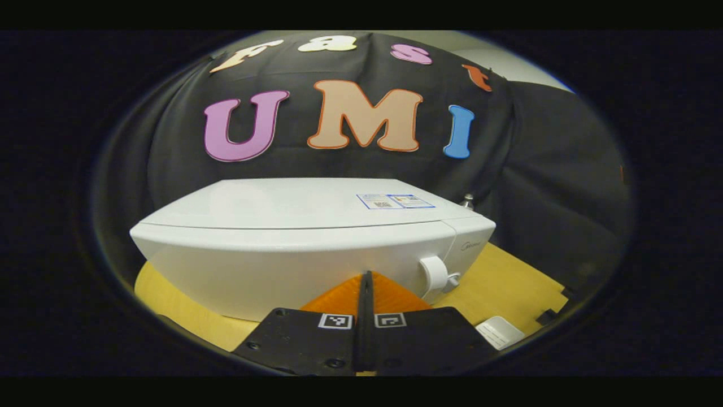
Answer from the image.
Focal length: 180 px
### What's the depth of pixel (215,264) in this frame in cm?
9.7 cm

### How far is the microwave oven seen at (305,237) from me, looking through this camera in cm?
11.8 cm

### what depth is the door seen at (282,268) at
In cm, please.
11.3 cm

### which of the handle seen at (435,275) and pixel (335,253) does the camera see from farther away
The handle seen at (435,275)

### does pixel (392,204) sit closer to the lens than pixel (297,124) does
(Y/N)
Y

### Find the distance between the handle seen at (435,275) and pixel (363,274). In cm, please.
6.4 cm

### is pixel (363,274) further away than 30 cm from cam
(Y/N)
N

